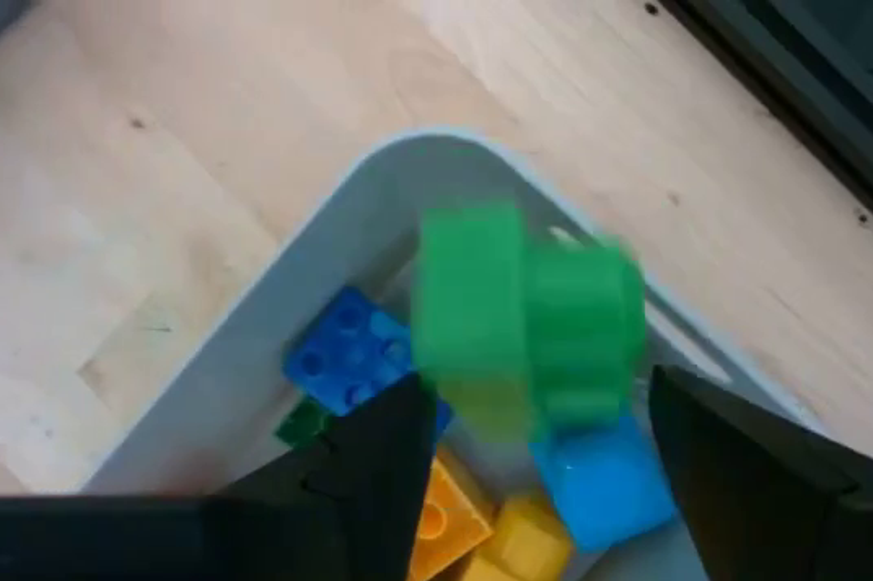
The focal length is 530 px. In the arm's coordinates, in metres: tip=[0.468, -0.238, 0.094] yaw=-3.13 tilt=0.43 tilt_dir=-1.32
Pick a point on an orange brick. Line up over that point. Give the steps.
Orange brick: pixel (453, 528)
Going straight down, the gripper lands at: (541, 385)
Error right in the image ≈ -0.029 m
Error up in the image ≈ -0.052 m
Image right, in the arm's axes = (cos(yaw), sin(yaw)) = (cos(-3.13), sin(-3.13)) = (-1.000, -0.012)
Image up, in the arm's axes = (-sin(yaw), cos(yaw)) = (0.012, -1.000)
Move = error right × image right + error up × image up = -0.029 × (-1.000, -0.012) + (-0.052) × (0.012, -1.000) = (0.028, 0.052) m
Target = tip + move = (0.468, -0.238) + (0.028, 0.052) = (0.496, -0.186) m
Length of the move = √(0.028² + 0.052²) = 0.059 m
Lined up before moving (within 0.02 m)? 0.059 ≥ 0.02, so no
